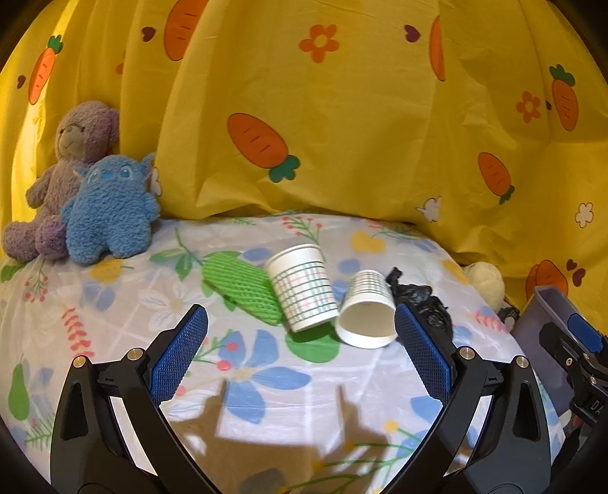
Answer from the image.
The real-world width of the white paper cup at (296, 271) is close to 5.4 centimeters.
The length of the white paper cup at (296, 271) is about 7.9 centimeters.
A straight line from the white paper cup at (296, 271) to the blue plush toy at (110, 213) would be 30.6 centimeters long.
